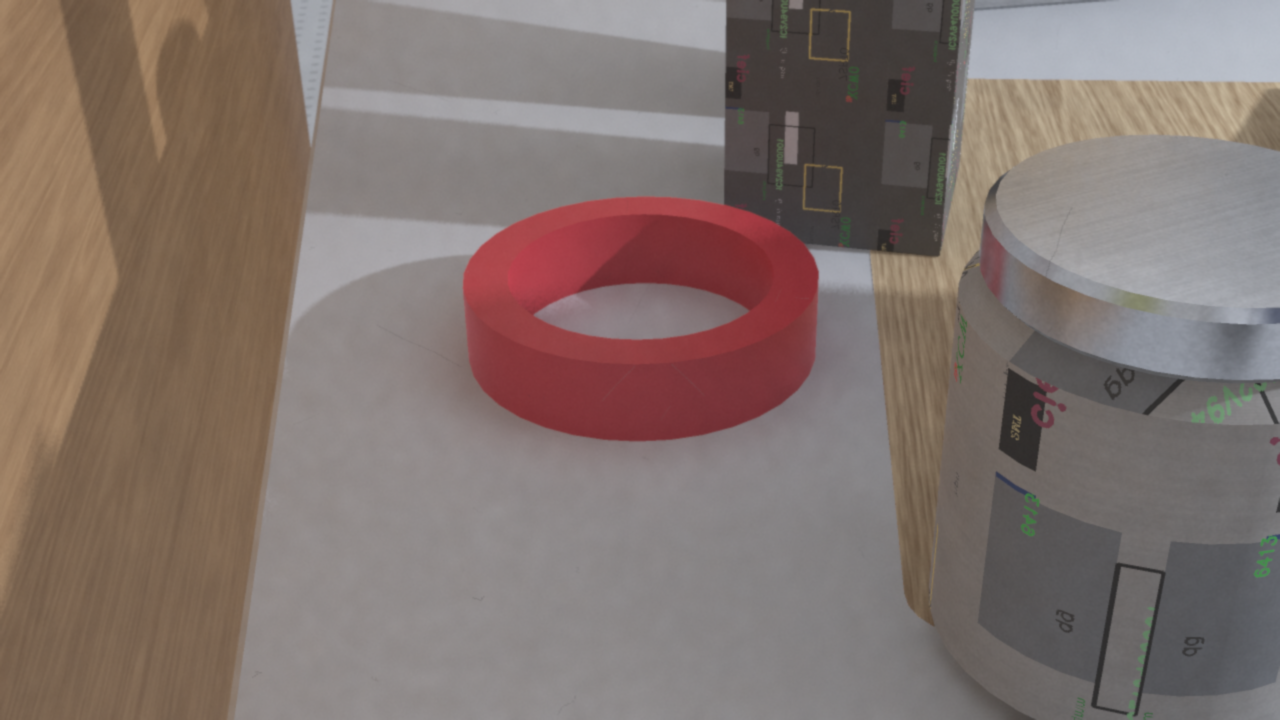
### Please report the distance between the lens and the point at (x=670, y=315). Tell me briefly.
Roughly 47.6 cm from the viewpoint.

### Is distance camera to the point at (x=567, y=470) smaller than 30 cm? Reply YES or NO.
NO

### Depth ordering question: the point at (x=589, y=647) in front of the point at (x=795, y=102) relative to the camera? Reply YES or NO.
YES

